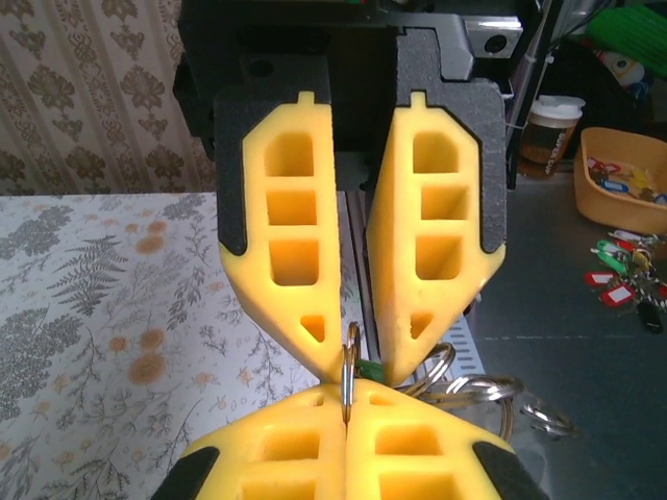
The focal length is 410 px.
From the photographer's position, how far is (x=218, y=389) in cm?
44.5

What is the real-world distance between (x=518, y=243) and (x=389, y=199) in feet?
1.958

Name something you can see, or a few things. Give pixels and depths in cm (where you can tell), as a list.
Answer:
- keyring (349, 367)
- cup (547, 136): 71.2 cm

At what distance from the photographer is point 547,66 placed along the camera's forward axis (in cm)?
65.8

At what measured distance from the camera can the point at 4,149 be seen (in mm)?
705

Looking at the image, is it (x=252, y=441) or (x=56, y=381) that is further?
(x=56, y=381)

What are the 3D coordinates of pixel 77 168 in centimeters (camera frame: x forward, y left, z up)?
(73.8, 47.6, 15.1)

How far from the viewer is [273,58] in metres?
0.100

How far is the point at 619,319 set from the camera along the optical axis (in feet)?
1.727

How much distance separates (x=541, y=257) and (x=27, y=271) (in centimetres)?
74.5

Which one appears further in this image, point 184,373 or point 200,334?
point 200,334

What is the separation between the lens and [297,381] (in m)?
0.454

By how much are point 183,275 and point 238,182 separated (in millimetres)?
517

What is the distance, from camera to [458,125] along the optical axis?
98mm

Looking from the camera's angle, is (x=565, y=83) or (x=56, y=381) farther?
(x=565, y=83)

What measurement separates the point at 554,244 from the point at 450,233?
24.54 inches

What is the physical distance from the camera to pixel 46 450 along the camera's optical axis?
1.289 ft

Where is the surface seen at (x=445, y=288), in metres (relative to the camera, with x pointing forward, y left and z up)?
(0.092, -0.025, -0.008)
